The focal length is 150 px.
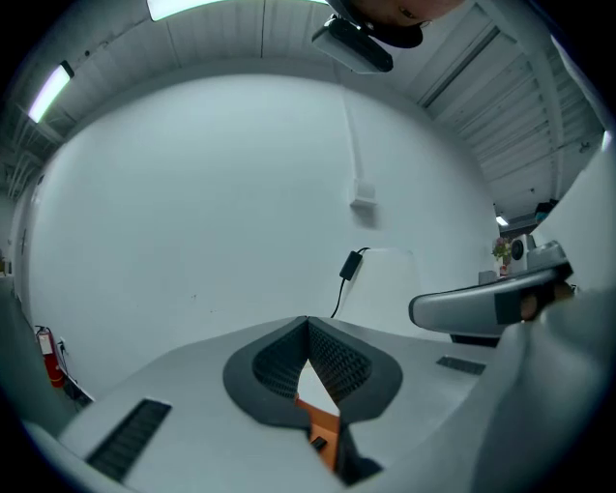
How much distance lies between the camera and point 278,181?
1.491 feet

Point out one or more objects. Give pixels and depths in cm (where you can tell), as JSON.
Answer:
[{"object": "small white box", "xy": [364, 205], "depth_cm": 47.1}, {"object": "black cable plug", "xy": [349, 265]}, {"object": "white wall", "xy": [193, 213], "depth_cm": 38.9}]

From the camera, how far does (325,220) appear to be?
46.2 cm

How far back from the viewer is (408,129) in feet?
2.221

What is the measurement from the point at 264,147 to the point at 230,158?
129 millimetres

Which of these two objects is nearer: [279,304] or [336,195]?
[279,304]

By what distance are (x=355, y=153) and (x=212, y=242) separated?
2.075ft

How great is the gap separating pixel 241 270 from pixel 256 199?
0.726 ft

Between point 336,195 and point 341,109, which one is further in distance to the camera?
point 341,109

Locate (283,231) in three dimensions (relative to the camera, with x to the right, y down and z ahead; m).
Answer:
(-0.073, -0.045, 0.433)

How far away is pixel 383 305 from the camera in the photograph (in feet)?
0.812

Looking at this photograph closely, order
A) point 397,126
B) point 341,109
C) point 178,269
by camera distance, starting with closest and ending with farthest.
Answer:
point 178,269 → point 341,109 → point 397,126

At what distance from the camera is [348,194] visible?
49.4 cm

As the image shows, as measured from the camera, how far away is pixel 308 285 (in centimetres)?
42.2

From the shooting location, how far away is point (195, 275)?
366 millimetres

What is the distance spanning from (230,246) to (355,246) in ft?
1.275

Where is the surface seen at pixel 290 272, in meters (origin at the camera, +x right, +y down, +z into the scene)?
(-0.051, 0.075, 0.419)

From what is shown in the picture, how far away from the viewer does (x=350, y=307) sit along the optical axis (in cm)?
28.1
